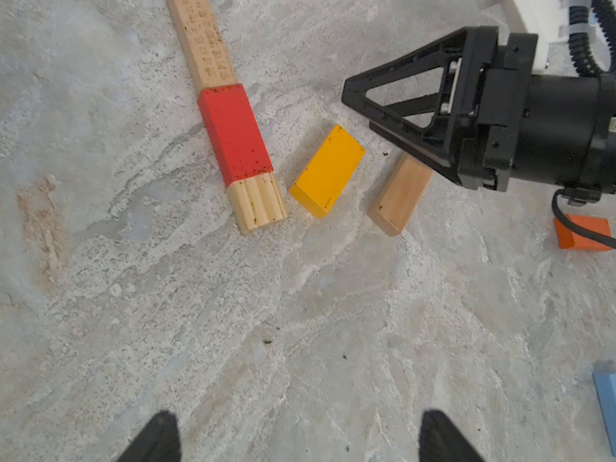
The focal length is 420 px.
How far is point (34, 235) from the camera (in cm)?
21.4
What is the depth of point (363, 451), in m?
0.253
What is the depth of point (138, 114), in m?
0.255
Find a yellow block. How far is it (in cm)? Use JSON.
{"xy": [317, 188], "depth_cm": 27.7}
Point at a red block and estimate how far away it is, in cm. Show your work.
Position in the image: (229, 118)
Opposite edges: (219, 87), (249, 177)
Size in pixels = sqrt((249 - 219)^2 + (177 - 87)^2) = 95 px
Actual size ≈ 5.8 cm
Distance = focal length * actual size / size in pixels = 420 * 5.8 / 95 = 25.6 cm
